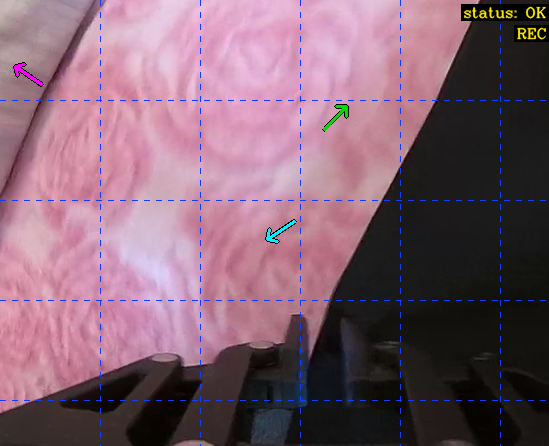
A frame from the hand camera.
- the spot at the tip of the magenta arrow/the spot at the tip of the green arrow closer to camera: the spot at the tip of the green arrow
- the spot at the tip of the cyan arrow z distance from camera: 23 cm
